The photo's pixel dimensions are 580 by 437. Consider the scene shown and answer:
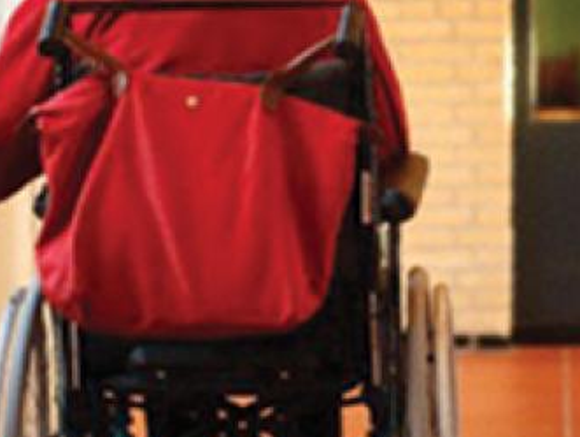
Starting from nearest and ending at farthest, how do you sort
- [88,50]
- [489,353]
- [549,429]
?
[88,50]
[549,429]
[489,353]

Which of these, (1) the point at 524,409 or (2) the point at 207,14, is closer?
(2) the point at 207,14

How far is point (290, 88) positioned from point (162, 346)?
15.1 inches

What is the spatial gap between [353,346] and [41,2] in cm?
64

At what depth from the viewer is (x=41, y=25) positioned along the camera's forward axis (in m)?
3.33

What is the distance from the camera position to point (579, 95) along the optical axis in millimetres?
7882

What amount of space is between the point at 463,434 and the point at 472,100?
205 centimetres

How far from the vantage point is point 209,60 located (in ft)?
11.0

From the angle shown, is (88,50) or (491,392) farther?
(491,392)

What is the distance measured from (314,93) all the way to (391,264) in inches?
12.0

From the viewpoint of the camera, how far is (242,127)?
10.3 ft

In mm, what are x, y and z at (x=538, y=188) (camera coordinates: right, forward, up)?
(796, 7881, 95)

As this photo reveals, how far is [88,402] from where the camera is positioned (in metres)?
3.36

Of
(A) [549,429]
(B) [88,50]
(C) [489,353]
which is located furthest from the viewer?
(C) [489,353]

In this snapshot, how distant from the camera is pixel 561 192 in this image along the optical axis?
7.88 meters

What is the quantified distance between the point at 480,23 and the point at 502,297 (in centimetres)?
86

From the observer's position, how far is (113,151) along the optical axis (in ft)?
10.3

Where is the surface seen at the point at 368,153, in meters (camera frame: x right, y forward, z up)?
(0.10, 3.25, 0.09)

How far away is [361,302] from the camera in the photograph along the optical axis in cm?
334

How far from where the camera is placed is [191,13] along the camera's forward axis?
3368 mm

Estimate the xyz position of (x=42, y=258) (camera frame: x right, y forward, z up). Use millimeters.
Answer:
(-320, 3179, -52)

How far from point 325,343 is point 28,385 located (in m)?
0.40
